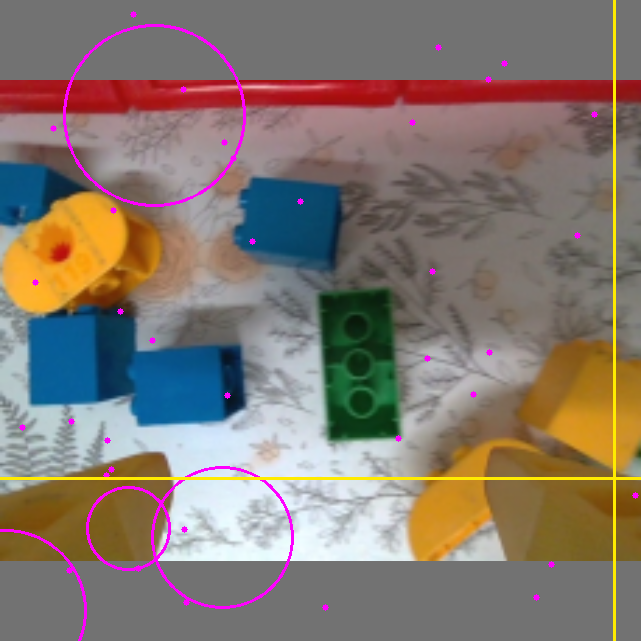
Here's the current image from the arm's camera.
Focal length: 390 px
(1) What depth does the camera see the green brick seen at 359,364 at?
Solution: 16.9 centimeters
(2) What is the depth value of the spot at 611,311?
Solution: 17.9 centimeters
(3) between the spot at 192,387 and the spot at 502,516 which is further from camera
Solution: The spot at 192,387
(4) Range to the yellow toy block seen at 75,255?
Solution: 17.0 centimeters
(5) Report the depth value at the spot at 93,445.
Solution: 19.7 centimeters
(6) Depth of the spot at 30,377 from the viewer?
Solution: 16.9 centimeters
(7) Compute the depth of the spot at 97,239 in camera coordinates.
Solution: 16.9 centimeters
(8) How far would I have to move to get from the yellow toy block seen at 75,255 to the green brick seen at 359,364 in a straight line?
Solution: 13.3 centimeters
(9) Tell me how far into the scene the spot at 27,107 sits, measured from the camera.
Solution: 17.9 centimeters
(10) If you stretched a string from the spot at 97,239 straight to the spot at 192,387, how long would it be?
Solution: 7.7 centimeters
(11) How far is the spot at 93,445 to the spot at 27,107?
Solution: 16.4 centimeters
